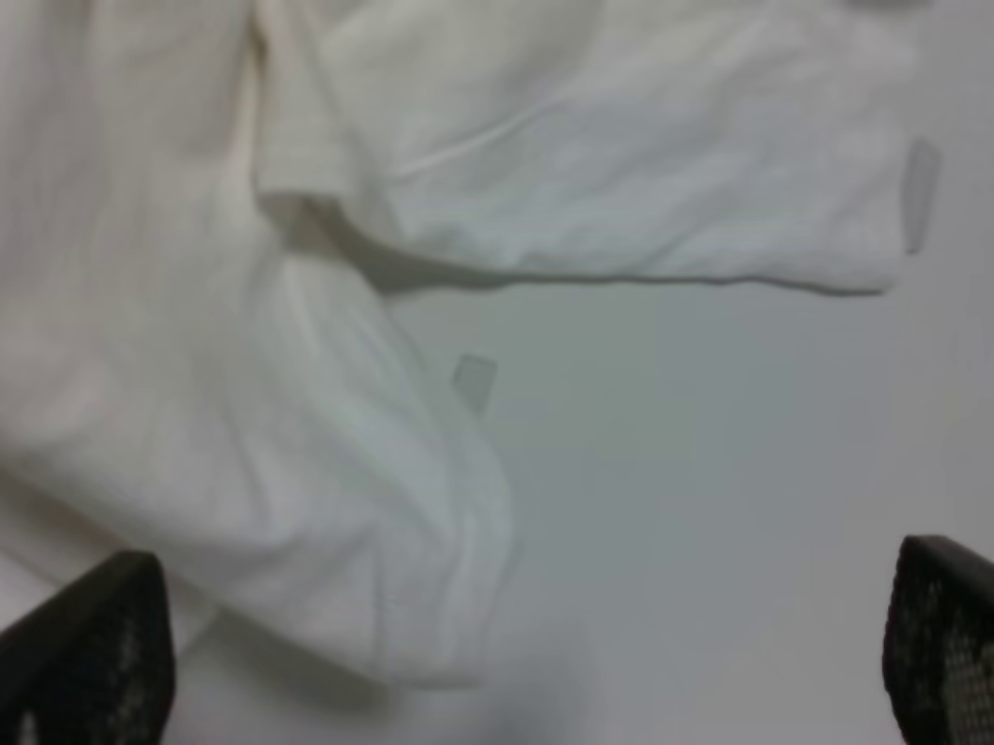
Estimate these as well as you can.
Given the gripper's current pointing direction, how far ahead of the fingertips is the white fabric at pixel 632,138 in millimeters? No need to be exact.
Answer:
Close to 117 millimeters.
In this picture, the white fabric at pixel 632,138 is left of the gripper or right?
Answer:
For the white fabric at pixel 632,138, it's right.
